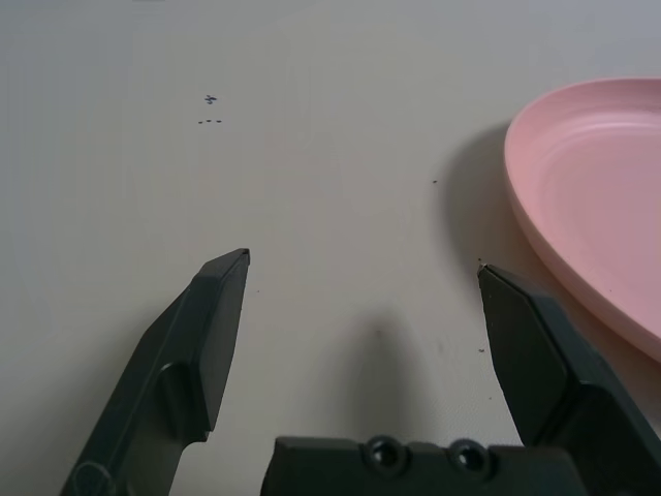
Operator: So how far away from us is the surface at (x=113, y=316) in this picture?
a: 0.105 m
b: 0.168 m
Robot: b
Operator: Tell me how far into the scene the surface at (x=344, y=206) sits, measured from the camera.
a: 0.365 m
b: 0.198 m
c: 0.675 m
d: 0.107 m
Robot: b
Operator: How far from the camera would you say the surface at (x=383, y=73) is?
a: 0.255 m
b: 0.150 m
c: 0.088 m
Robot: a
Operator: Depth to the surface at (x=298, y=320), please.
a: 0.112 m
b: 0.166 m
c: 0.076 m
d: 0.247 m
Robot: b
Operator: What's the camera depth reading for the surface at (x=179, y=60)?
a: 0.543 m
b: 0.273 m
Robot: b
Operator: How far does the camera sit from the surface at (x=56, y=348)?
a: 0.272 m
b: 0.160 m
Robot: b
